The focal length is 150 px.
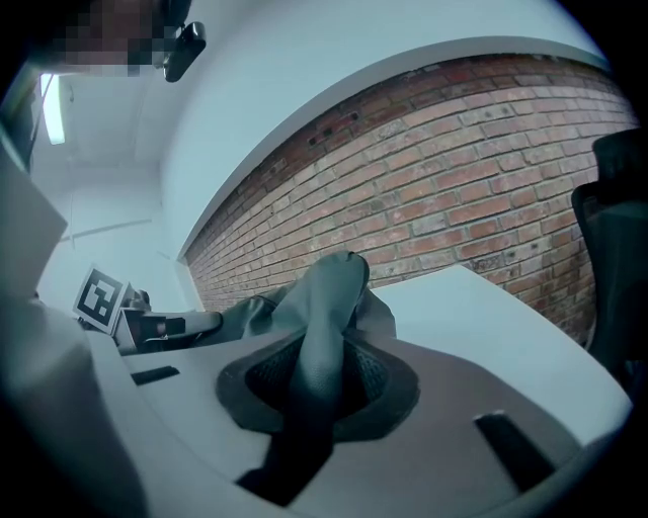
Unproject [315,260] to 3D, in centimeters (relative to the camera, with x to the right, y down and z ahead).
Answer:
(-3.6, 2.3, 66.5)

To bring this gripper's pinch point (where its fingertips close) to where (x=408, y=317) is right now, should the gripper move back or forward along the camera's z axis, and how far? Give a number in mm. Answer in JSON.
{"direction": "forward", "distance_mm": 323}

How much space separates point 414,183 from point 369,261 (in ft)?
1.013

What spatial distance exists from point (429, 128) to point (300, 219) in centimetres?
58.8

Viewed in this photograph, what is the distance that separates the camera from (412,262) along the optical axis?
47.7cm

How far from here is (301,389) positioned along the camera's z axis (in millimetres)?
79

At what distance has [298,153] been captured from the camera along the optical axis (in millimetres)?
575

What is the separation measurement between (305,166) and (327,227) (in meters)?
0.273

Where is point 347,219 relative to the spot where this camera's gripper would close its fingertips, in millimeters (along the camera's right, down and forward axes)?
(97, -188, 445)

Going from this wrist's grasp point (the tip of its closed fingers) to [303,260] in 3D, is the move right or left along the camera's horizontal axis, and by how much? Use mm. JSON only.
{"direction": "left", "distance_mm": 86}

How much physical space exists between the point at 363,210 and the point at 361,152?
0.687 feet

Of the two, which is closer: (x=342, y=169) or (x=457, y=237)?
(x=457, y=237)

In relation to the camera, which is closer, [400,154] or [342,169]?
[400,154]

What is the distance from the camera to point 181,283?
1613 mm

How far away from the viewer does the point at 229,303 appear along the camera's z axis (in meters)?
1.240

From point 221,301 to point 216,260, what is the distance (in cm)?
47.1

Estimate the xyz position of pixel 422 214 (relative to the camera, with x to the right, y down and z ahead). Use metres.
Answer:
(0.315, -0.129, 0.428)

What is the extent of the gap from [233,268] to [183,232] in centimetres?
76.2

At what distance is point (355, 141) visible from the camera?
46.1 cm

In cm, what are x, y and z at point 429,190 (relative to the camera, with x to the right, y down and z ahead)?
(33.1, -20.2, 39.9)

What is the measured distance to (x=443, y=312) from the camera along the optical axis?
0.363m

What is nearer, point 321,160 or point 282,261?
point 321,160

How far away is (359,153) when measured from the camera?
46.8 cm

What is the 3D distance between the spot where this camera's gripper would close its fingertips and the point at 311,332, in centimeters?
1.2

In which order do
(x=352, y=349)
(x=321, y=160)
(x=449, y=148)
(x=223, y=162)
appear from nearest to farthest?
(x=352, y=349)
(x=449, y=148)
(x=321, y=160)
(x=223, y=162)

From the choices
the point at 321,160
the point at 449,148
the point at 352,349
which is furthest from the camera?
the point at 321,160

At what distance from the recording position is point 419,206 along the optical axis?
1.399ft
